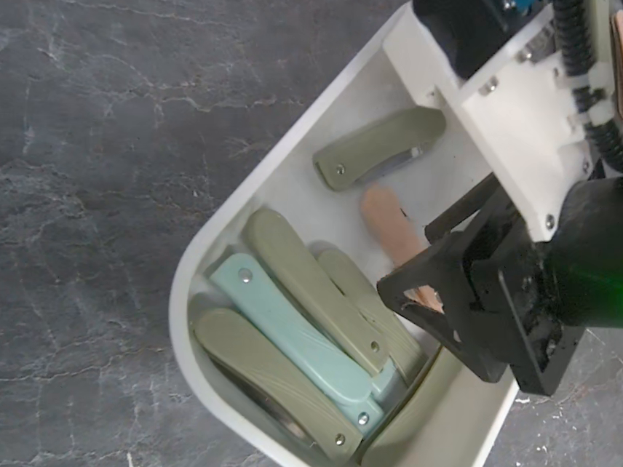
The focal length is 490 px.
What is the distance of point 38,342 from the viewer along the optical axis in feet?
0.77

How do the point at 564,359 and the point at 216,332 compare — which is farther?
the point at 216,332

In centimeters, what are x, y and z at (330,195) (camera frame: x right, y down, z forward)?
(1.4, -1.9, 30.0)

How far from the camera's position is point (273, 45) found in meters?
0.31

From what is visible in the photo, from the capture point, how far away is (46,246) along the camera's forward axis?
24.7 centimetres

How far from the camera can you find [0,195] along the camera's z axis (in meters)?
0.25

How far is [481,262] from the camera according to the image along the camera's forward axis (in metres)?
0.17

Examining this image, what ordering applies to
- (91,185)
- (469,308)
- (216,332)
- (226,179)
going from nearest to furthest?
1. (469,308)
2. (216,332)
3. (91,185)
4. (226,179)

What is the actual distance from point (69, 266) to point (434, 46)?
0.593 feet

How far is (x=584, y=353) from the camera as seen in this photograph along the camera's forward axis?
341 mm

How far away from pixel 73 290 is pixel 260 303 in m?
0.08

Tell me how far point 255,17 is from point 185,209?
11.5cm

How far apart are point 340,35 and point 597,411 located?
315 mm

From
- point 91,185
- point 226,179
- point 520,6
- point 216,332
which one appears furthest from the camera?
point 226,179

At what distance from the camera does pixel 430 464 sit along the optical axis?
0.785 feet

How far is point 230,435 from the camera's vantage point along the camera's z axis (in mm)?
248

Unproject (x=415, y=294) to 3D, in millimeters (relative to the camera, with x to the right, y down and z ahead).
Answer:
(54, 30, 245)

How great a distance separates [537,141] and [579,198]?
0.086 ft

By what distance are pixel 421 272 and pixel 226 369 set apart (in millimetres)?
101

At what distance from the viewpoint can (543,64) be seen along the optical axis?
166 mm

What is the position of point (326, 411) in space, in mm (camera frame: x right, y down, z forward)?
(8, 85, 243)

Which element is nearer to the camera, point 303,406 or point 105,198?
point 303,406
